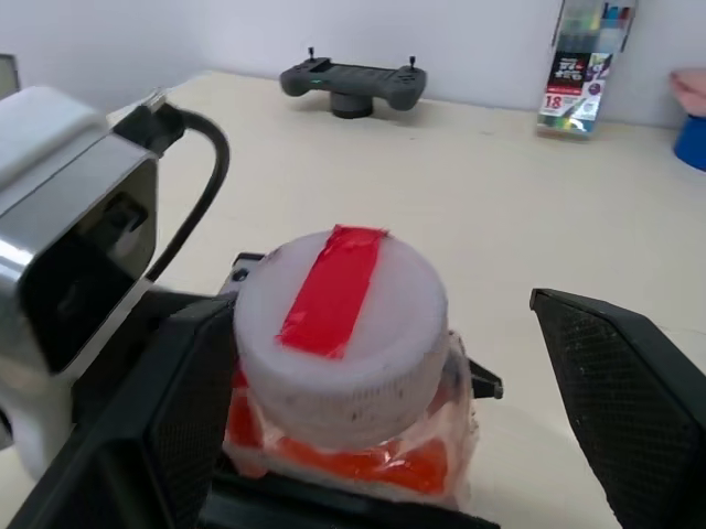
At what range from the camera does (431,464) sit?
0.110 meters

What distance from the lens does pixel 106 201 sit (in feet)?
0.305

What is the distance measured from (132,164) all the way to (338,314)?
0.198ft

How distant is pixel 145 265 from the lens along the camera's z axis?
123mm

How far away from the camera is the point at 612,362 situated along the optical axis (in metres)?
0.073

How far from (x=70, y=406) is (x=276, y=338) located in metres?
0.074

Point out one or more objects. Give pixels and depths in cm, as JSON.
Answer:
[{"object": "red-and-white cap", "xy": [340, 331], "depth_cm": 7.8}, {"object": "bottle", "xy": [342, 365], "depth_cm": 7.3}]

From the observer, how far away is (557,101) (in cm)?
54.2

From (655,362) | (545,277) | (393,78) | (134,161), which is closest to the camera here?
(655,362)

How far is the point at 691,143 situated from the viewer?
0.494 meters

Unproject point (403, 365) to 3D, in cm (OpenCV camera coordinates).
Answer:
(0.9, 1.7, 7.3)

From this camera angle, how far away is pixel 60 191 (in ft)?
0.291

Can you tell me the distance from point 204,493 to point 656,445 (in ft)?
0.232

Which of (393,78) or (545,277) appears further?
(393,78)

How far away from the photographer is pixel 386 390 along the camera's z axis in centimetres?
7.3

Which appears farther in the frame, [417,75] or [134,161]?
[417,75]

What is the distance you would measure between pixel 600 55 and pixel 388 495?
58.7 cm

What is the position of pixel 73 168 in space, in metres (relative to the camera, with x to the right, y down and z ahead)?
(-0.059, -0.021, 0.092)
